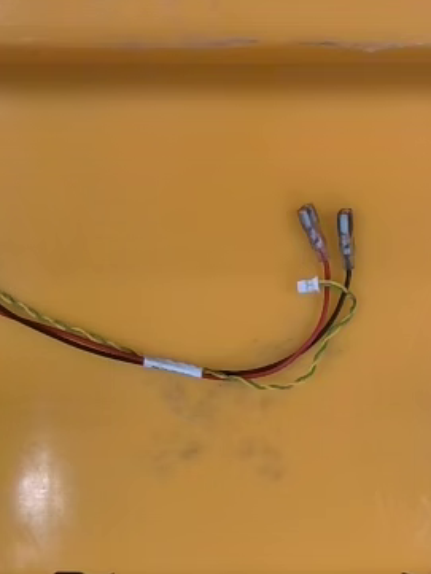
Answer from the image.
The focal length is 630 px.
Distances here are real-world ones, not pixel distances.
The straight-line distance between the spot at pixel (390, 482) and the spot at pixel (271, 199) is 5.3 inches.
When the spot at pixel (274, 37) and the spot at pixel (104, 100) are compared by distance to the camera, the closer is the spot at pixel (274, 37).
Compared with the spot at pixel (271, 199), the spot at pixel (390, 482) is farther from the lens by 1.5 inches.
The camera's distance to the spot at pixel (226, 490) comes out to 10.8 inches.
